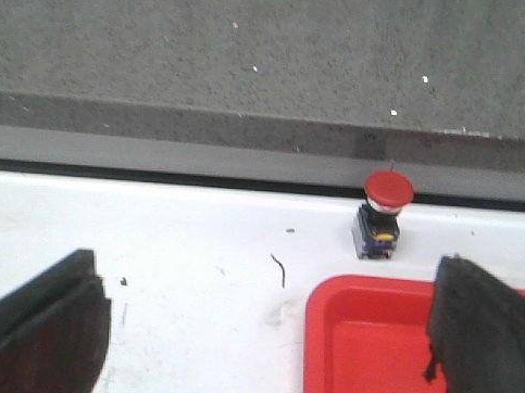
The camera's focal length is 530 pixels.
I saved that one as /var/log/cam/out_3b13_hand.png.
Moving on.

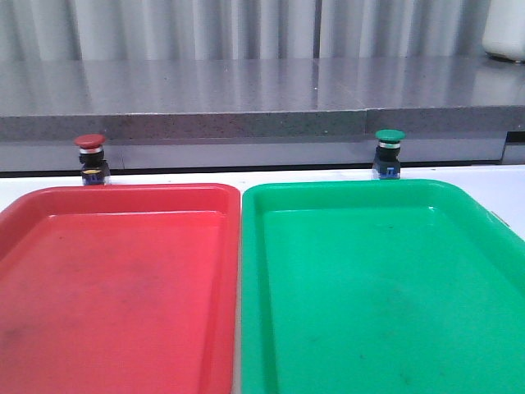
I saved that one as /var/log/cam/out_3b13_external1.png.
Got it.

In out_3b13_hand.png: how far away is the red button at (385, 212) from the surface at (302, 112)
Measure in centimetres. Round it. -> about 11 cm
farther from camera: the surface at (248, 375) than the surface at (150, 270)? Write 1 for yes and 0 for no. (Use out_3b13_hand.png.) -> 0
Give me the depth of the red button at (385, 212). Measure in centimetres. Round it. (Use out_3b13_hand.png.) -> about 42 cm
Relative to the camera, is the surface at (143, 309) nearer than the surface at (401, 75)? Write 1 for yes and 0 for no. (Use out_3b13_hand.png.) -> 1
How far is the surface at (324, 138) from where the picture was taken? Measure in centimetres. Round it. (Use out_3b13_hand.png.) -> about 46 cm
